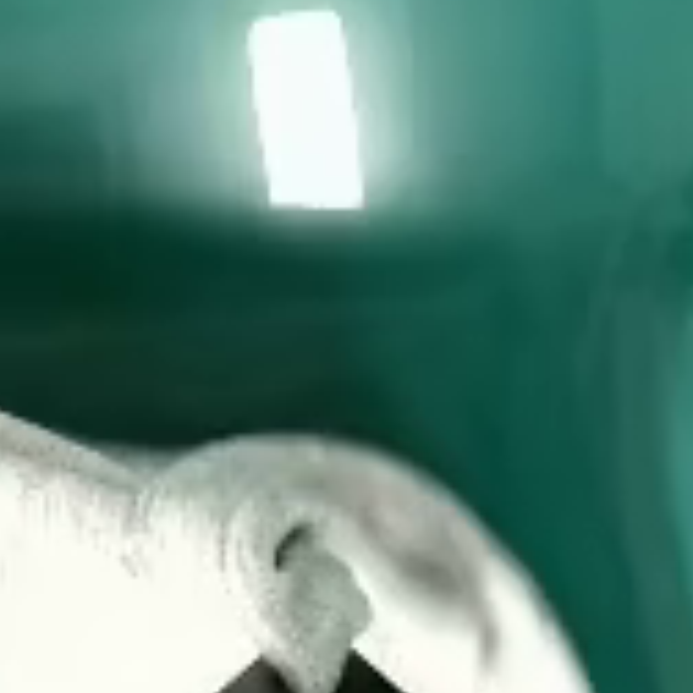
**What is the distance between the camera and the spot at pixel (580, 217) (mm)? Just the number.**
244

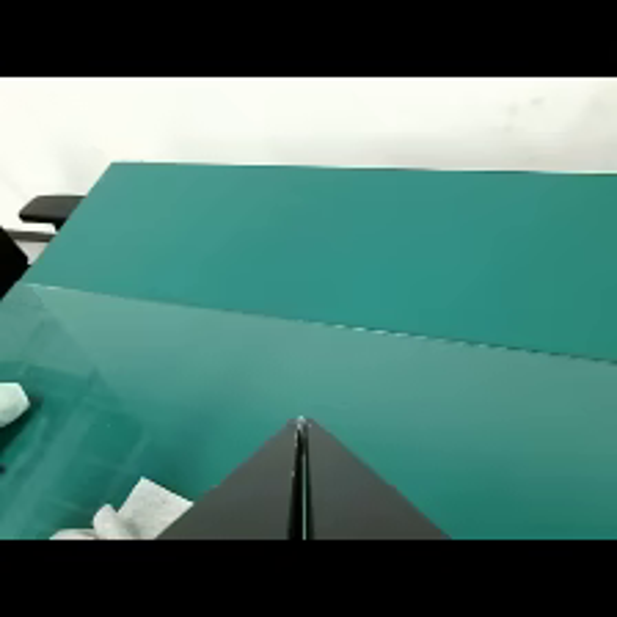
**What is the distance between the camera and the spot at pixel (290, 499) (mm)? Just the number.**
130

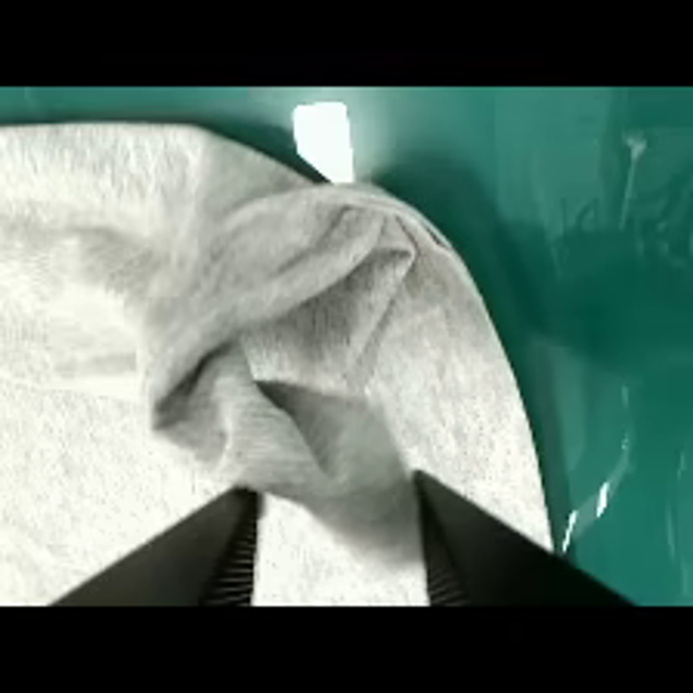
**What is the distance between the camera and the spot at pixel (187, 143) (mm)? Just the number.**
191

